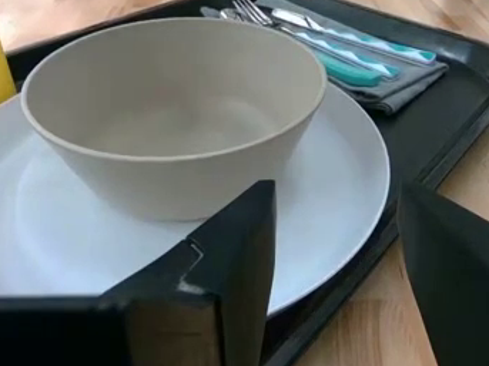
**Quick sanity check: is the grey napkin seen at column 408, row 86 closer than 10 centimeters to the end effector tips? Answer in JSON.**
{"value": false}

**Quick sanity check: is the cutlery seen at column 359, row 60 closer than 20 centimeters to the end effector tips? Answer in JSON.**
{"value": false}

